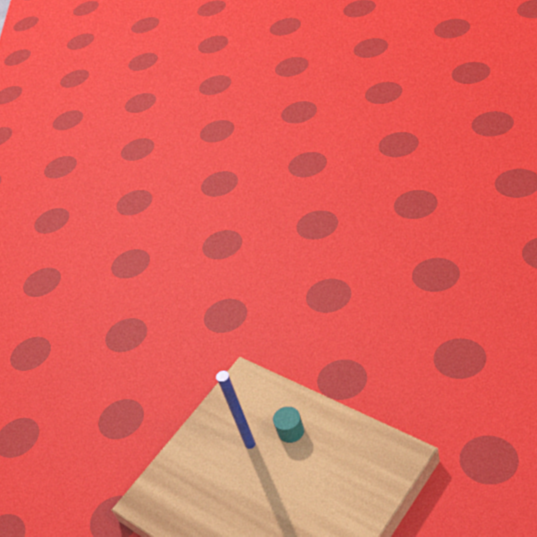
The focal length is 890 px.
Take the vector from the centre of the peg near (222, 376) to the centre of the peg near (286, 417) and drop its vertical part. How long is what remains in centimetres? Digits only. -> 1.7
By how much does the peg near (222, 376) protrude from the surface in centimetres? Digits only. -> 4.4
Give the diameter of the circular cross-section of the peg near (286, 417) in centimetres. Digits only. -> 1.1
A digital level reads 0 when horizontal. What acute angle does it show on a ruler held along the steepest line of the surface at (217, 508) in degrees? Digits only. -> 0
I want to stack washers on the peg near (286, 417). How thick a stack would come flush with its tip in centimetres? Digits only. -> 0.9
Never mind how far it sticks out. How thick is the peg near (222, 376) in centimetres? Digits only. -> 0.5
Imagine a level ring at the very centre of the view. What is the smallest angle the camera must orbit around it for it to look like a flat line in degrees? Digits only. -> 44
